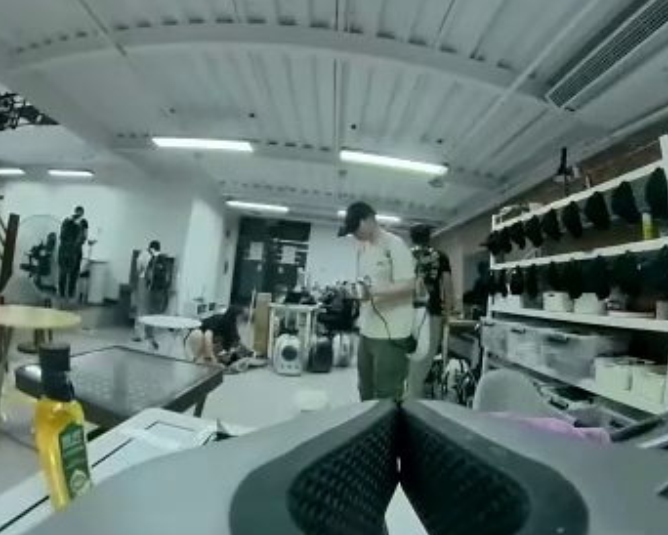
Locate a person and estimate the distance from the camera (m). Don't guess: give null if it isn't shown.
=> (x=385, y=299), 1.75 meters
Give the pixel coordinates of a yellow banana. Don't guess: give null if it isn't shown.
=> null
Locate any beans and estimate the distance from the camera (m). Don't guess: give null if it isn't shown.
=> null
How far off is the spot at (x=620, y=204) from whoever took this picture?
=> about 1.21 meters
